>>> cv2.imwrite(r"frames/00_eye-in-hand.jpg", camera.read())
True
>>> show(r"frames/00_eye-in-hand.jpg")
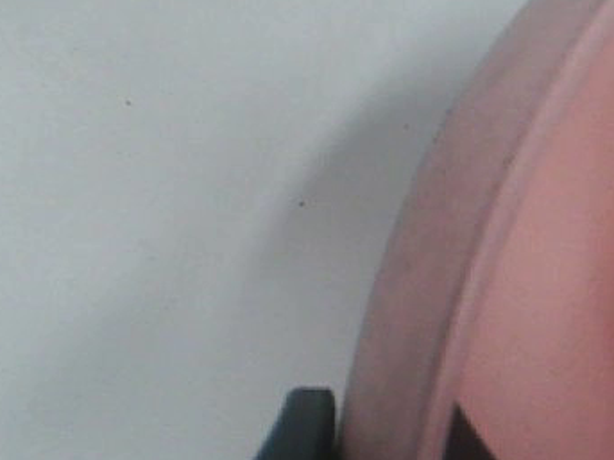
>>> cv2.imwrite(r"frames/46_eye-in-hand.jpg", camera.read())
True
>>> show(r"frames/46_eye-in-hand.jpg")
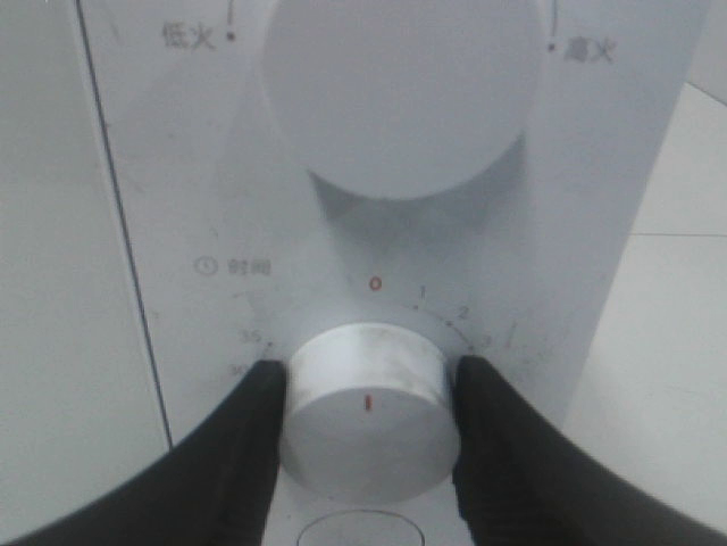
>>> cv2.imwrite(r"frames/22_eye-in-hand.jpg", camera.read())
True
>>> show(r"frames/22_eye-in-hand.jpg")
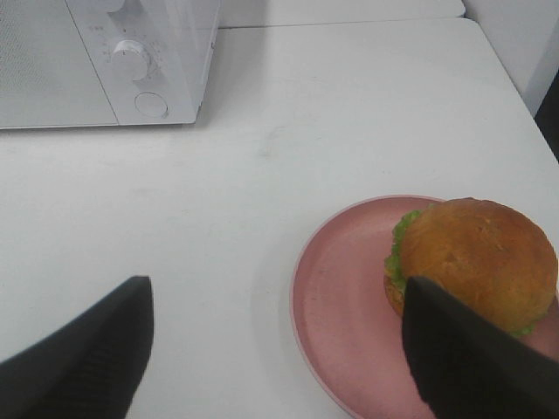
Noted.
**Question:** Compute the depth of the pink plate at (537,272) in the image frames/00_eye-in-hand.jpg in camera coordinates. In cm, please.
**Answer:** 13.9 cm

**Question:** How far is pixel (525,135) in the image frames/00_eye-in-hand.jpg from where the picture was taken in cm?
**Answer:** 8.9 cm

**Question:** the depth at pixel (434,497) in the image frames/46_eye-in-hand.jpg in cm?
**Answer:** 14.6 cm

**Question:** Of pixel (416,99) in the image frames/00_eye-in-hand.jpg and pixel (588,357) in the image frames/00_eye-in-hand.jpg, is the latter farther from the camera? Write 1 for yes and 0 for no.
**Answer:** 0

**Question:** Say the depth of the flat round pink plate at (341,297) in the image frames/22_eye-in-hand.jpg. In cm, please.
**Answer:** 38.2 cm

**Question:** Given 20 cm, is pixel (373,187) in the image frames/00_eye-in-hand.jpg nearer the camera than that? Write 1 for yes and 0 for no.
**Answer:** 0

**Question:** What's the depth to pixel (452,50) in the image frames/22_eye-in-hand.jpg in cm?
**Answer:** 62.6 cm

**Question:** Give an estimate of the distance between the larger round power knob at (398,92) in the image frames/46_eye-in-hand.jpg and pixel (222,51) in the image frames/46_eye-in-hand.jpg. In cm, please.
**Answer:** 3.1 cm

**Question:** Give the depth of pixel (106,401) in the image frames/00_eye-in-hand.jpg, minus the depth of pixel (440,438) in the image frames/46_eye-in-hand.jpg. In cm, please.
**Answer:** 13.1 cm

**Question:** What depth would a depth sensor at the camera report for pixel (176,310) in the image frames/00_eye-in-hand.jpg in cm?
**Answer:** 24.8 cm

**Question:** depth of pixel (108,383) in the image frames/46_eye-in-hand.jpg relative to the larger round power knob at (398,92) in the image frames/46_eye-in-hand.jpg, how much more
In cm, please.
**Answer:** 5.0 cm

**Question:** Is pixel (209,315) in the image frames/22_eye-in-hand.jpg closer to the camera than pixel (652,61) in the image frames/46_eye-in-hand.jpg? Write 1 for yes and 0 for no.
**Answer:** 0

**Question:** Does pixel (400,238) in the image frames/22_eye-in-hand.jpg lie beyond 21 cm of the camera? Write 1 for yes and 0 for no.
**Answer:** 1

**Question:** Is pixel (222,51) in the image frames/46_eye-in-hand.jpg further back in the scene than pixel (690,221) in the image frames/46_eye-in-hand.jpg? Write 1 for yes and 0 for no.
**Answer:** 0

